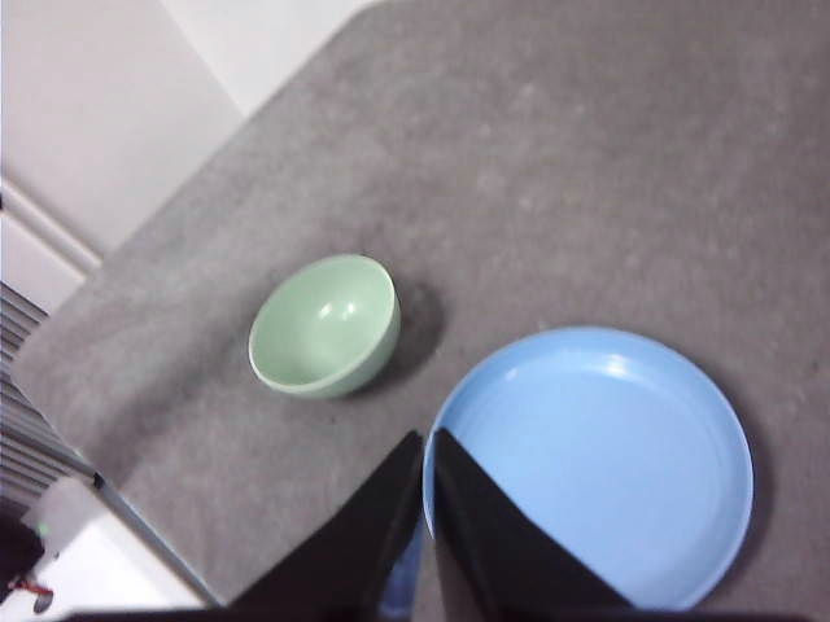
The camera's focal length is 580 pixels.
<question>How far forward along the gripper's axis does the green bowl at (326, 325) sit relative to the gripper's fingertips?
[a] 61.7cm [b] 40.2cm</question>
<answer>b</answer>
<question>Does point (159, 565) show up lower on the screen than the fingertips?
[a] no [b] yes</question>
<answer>b</answer>
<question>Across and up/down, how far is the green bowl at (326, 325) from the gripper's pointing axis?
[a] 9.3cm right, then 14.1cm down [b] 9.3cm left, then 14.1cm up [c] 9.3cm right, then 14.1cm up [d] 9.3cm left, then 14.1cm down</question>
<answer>d</answer>
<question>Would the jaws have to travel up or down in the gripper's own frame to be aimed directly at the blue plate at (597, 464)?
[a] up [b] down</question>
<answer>b</answer>
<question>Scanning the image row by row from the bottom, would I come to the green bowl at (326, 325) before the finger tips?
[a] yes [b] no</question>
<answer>b</answer>
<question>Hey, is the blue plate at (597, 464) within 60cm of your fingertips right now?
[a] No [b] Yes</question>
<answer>b</answer>
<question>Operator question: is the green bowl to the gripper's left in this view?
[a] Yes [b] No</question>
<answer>a</answer>
